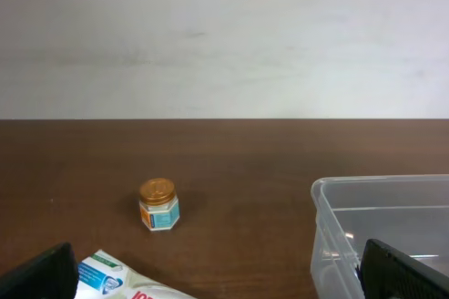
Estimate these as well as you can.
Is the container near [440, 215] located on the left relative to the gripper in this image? No
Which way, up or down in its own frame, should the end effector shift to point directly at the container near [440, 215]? Down
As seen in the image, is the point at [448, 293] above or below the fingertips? Below
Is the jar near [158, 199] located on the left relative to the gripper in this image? Yes
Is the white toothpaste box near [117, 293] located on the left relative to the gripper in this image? Yes
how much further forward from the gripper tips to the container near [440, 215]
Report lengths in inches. Approximately 6.4 inches
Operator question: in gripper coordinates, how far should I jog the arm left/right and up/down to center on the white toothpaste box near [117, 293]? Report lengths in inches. Left 3.3 inches, down 5.3 inches
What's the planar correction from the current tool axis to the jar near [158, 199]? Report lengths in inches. Left 2.7 inches, down 4.5 inches
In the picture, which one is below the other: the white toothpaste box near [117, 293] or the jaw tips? The white toothpaste box near [117, 293]
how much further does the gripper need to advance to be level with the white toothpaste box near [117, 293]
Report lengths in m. Approximately 0.093 meters
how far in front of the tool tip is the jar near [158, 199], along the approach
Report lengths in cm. Approximately 19.8 centimeters
